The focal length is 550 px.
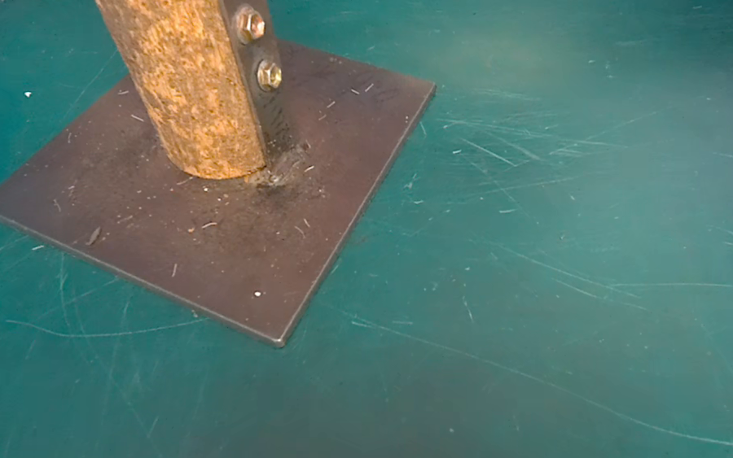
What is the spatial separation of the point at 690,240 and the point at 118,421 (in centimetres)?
20.7

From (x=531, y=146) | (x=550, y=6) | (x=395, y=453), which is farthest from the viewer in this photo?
(x=550, y=6)

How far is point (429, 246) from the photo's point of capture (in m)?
0.208

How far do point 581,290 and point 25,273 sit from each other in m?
0.204

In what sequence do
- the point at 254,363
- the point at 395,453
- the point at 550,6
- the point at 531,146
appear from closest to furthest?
the point at 395,453 < the point at 254,363 < the point at 531,146 < the point at 550,6

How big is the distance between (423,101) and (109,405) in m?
0.161

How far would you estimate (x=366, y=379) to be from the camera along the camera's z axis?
18.4 centimetres

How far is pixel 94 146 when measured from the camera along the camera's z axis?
9.95 inches

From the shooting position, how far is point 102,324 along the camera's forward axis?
0.676 ft

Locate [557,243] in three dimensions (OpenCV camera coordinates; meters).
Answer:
(0.074, 0.005, 0.203)

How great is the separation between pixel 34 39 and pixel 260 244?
0.189 metres

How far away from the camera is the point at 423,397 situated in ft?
0.587

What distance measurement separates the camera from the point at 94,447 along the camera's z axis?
184 mm

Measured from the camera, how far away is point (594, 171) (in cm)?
22.0

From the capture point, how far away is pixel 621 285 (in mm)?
191

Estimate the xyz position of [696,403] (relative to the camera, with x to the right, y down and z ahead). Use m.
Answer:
(0.105, 0.052, 0.167)

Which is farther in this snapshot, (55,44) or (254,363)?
(55,44)

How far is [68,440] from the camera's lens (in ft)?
0.609

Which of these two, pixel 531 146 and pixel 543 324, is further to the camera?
pixel 531 146

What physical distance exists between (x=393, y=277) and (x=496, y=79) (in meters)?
0.112

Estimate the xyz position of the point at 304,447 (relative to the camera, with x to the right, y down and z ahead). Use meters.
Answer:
(-0.017, 0.061, 0.176)

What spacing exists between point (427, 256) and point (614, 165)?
0.090m
